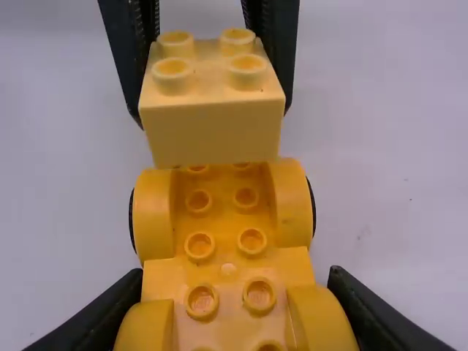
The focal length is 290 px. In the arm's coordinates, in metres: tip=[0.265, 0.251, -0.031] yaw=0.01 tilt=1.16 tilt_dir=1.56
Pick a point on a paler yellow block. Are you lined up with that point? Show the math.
Paler yellow block: pixel (212, 105)
Spot straight below the gripper: (237, 284)
Offset right in the picture ≈ -0.007 m
Offset up in the picture ≈ 0.018 m
Picture right, in the arm's axes = (cos(yaw), sin(yaw)) = (cos(0.01), sin(0.01)) = (1.000, 0.010)
Picture up, in the arm's axes = (-sin(yaw), cos(yaw)) = (-0.010, 1.000)
Move = offset right × picture right + offset up × picture up = -0.007 × (1.000, 0.010) + 0.018 × (-0.010, 1.000) = (-0.007, 0.018) m
Goal = tip + move = (0.265, 0.251) + (-0.007, 0.018) = (0.258, 0.269) m
Length of the move = √((-0.007)² + 0.018²) = 0.019 m
Lined up (within 0.02 m)? 0.019 < 0.02, so yes
